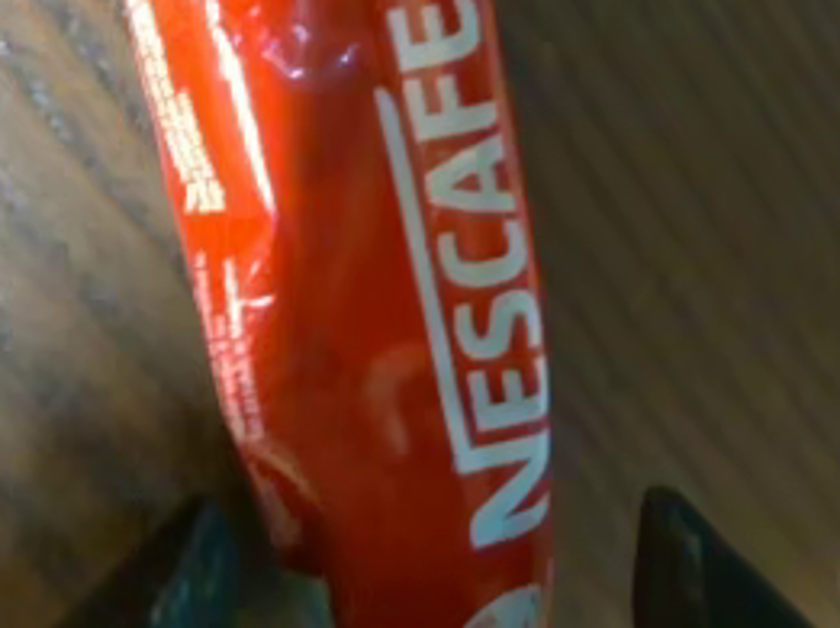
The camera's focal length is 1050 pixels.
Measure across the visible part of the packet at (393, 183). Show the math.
Actual size ≈ 2.7 cm
Edge pixels: (182, 233), (517, 154)
Apparent size = √((517 − 182)² + (233 − 154)²) = 344 px
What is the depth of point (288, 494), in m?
0.08
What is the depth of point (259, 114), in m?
0.08
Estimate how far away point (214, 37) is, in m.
0.08
